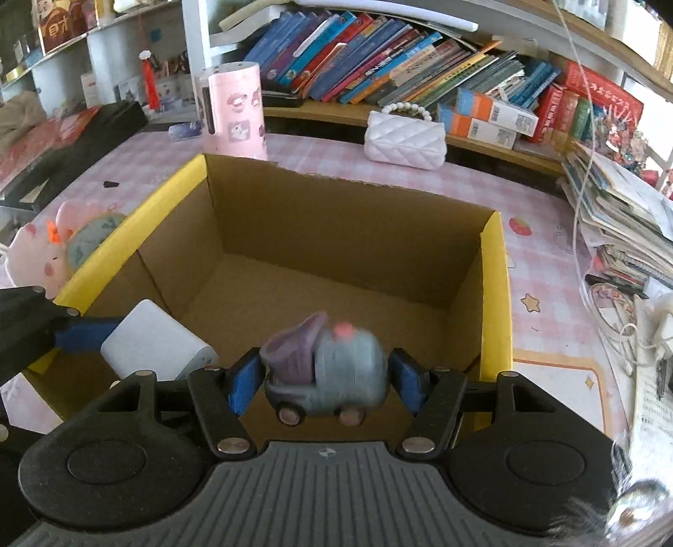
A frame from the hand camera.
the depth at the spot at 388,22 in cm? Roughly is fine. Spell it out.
Forty centimetres
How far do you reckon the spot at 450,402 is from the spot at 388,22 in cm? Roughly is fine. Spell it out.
Fifty-eight centimetres
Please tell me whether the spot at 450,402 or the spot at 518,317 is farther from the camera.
The spot at 518,317
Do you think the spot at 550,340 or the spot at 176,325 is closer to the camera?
The spot at 176,325
